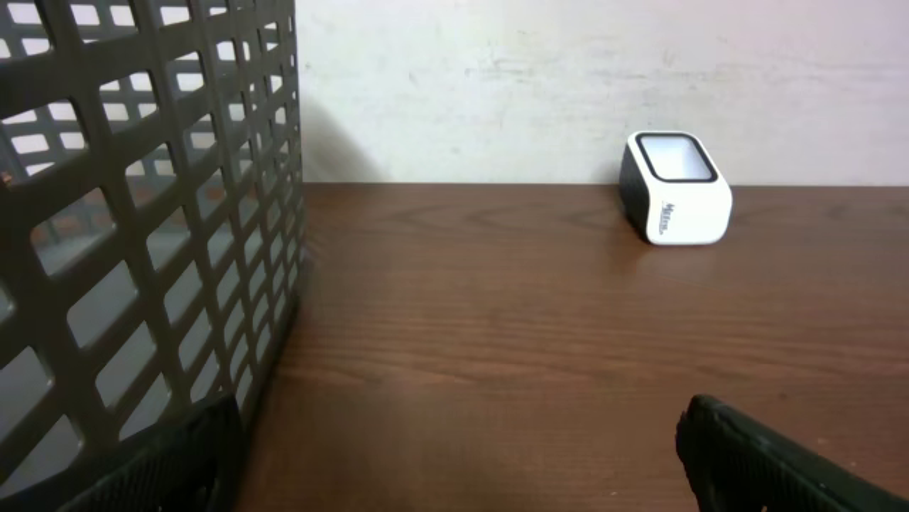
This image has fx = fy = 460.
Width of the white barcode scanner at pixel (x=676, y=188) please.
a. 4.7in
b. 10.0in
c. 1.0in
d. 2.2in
a
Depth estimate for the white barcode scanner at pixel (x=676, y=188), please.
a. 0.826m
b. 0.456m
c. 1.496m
b
